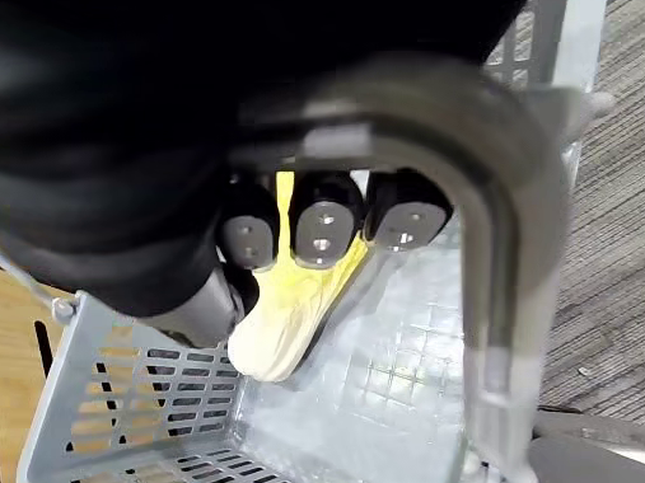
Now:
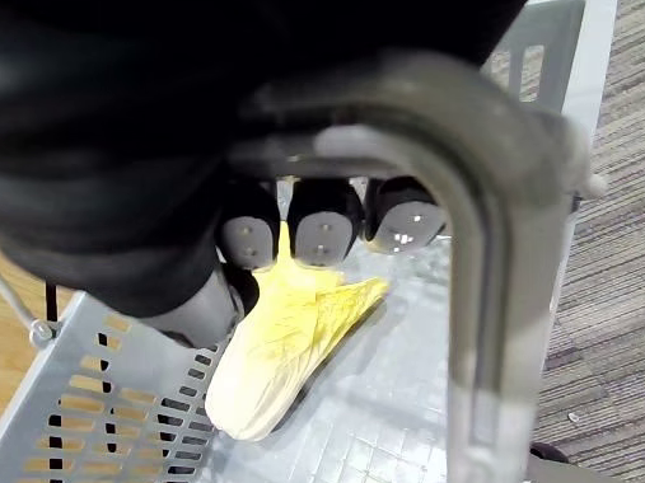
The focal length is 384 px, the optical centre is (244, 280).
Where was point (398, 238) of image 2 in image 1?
on the gripper
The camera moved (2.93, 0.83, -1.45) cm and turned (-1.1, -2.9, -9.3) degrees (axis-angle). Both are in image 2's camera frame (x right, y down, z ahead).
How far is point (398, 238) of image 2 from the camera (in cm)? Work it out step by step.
Match in image 1: it moves with the camera, so can't triangulate
Depth ≈ 9.2 cm
